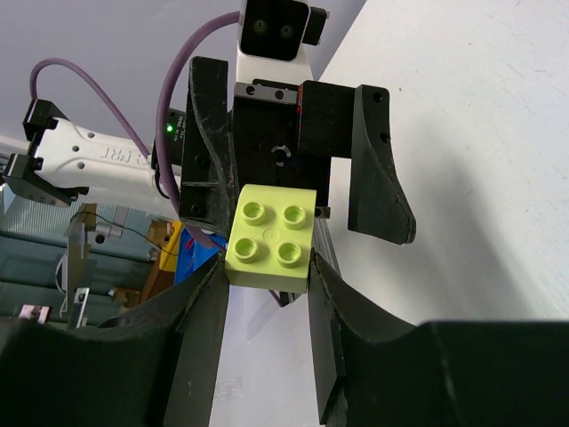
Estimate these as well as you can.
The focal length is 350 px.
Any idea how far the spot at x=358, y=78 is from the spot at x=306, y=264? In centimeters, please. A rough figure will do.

About 52 centimetres apart.

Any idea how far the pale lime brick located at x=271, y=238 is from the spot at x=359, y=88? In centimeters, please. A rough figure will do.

About 15 centimetres apart.

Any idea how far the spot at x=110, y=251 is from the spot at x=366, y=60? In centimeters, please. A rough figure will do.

About 495 centimetres apart.

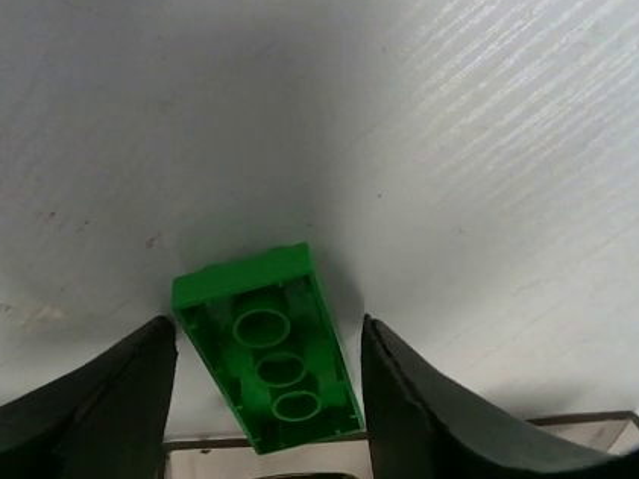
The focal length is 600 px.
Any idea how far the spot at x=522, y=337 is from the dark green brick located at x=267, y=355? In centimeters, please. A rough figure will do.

About 7 centimetres apart.

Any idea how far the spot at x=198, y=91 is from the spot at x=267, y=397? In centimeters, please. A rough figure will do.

About 8 centimetres apart.

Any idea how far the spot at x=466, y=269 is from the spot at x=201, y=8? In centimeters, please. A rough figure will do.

About 9 centimetres apart.

